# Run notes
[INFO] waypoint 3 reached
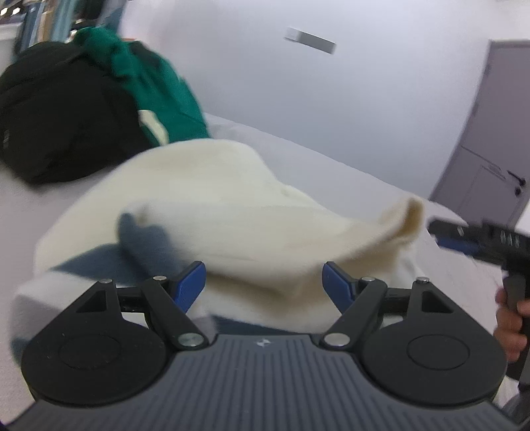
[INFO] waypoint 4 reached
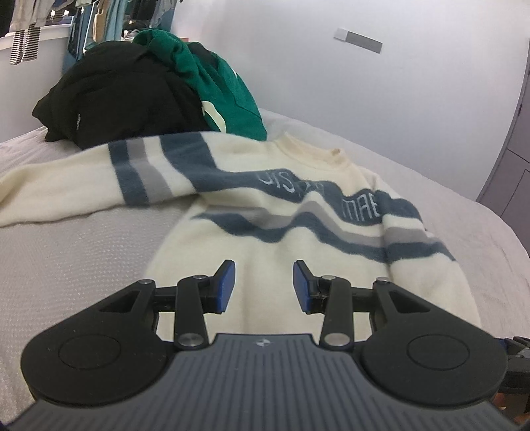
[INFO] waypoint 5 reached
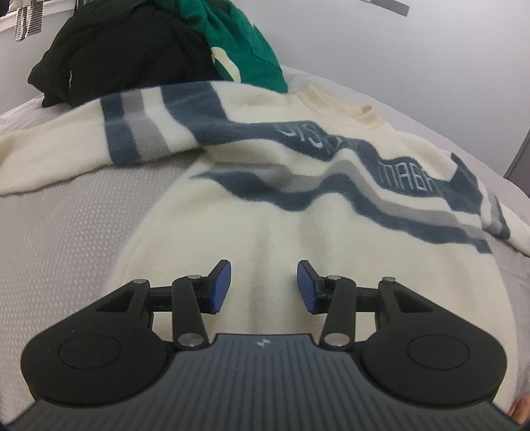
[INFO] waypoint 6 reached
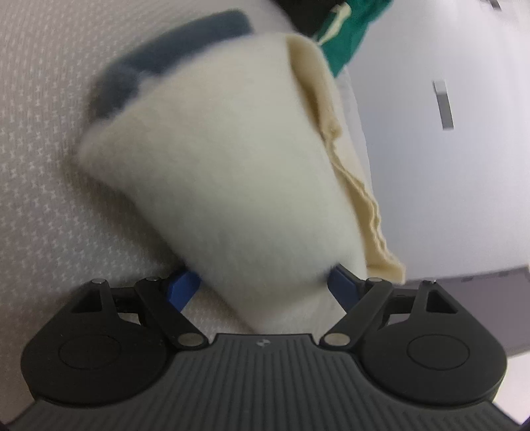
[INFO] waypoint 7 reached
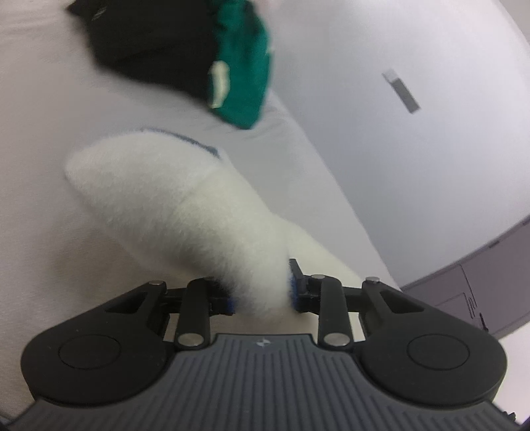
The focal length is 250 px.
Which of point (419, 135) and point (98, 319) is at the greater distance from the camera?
It would be point (419, 135).
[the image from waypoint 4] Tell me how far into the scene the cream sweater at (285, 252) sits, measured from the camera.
Its depth is about 0.9 feet.
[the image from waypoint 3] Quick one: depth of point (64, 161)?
Looks like 0.9 feet.
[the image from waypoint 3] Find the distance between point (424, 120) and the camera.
That's 4.8 feet.
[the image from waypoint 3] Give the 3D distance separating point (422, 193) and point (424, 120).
Around 2.0 feet, point to point.
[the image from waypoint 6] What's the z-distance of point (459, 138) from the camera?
Looks like 3.9 feet.
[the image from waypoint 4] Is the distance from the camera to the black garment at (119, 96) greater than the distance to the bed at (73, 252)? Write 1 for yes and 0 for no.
1
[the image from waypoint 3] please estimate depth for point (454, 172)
Point (454, 172) sits about 4.8 feet away.
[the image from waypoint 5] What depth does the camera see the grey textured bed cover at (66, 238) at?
The depth is 0.6 feet.
